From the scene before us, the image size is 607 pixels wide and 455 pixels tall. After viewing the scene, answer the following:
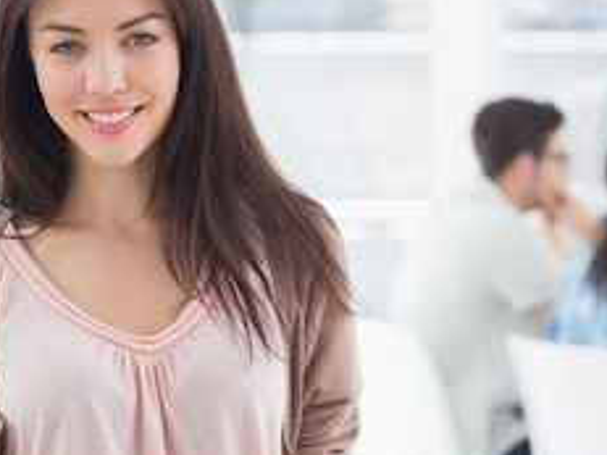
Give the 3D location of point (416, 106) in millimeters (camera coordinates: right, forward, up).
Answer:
(368, 7827, 393)

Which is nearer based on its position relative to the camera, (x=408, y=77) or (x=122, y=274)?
(x=122, y=274)

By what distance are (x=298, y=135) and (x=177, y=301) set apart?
5928 mm

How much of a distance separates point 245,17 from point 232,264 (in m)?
5.90

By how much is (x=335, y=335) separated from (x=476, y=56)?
5647 mm

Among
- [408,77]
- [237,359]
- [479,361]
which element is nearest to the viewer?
[237,359]

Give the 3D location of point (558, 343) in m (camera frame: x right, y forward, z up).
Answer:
(0.53, 4.97, -0.24)

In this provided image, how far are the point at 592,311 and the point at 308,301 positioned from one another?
9.89 feet

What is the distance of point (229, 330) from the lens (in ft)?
6.41

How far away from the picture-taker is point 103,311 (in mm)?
1949

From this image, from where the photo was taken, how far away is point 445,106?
770 cm

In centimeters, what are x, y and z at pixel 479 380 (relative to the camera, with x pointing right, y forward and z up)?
(40, 541, -34)

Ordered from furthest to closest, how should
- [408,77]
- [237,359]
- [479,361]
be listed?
[408,77]
[479,361]
[237,359]

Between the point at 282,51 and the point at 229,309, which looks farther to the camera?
the point at 282,51

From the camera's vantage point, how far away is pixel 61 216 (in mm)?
2028

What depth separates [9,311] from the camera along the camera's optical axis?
1944 millimetres

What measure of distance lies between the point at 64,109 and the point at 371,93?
5924mm

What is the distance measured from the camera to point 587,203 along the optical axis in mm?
6324

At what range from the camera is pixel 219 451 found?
6.29ft

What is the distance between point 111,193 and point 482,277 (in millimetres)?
3497

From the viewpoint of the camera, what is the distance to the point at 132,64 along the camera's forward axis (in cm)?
194

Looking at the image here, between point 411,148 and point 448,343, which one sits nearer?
point 448,343

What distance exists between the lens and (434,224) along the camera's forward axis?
224 inches
